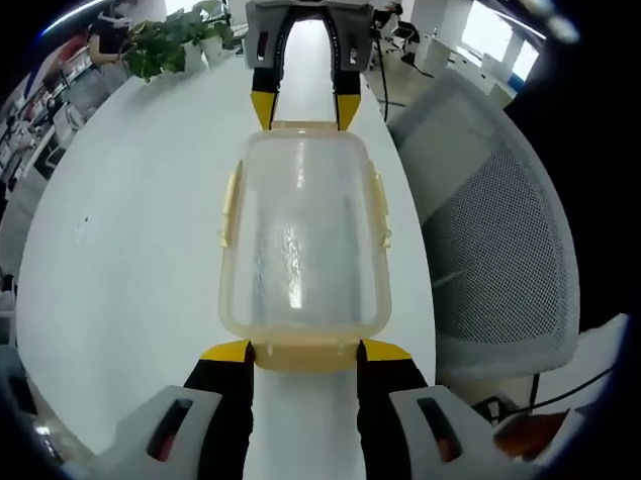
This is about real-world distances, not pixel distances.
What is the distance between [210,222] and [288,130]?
0.153 metres

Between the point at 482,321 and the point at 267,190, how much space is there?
0.937 feet

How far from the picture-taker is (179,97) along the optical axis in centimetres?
38.9

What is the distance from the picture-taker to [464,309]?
223 millimetres

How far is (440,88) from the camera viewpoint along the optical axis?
0.241 m

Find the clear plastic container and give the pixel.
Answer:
(301, 240)

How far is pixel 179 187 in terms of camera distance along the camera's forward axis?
0.268 metres

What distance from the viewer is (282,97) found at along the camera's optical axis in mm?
376

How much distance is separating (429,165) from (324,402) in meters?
0.366

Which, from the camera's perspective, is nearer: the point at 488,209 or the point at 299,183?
the point at 299,183

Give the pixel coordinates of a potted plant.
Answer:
(170, 42)

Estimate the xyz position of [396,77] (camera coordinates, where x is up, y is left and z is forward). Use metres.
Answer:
(2.031, -0.968, 1.976)

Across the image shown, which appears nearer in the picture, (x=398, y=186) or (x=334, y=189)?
(x=334, y=189)

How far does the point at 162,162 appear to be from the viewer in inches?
11.36

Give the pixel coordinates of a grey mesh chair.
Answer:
(504,250)

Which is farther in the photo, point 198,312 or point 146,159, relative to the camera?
point 146,159

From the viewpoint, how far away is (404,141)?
0.350 meters

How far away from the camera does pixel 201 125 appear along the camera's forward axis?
32.9cm

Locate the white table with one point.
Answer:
(129,260)

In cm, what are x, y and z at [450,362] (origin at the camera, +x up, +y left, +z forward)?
(-16.5, -17.7, 21.5)

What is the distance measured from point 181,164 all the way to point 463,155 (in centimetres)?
44.1
